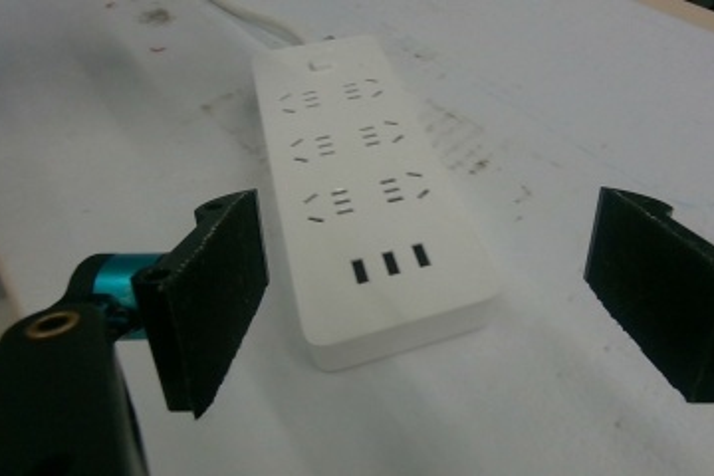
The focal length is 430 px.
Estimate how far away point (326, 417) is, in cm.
18.1
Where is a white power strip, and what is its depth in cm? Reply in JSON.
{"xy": [393, 278], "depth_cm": 18.6}
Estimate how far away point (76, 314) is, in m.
0.068
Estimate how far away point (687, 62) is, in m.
0.331
